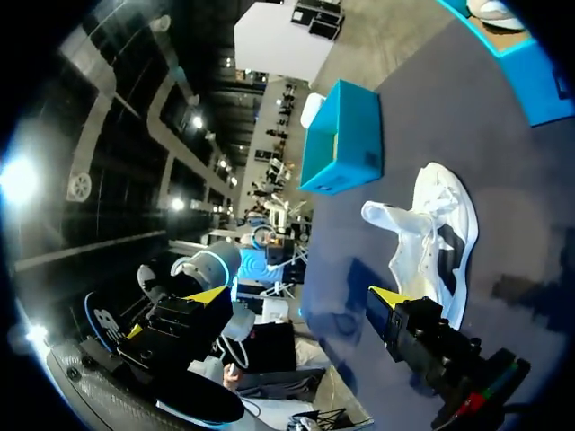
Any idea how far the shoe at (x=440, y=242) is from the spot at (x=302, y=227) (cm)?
~340 centimeters
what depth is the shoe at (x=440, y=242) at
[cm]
~20 centimeters
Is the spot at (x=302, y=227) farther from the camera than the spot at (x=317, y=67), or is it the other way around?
The spot at (x=317, y=67)
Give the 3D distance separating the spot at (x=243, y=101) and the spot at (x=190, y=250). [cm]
~576 centimeters
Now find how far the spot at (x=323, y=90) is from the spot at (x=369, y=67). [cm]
~233 centimeters
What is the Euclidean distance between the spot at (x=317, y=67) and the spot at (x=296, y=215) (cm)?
~443 centimeters
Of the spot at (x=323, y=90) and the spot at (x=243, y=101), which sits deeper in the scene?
The spot at (x=243, y=101)
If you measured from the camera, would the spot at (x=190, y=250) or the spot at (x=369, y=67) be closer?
The spot at (x=369, y=67)
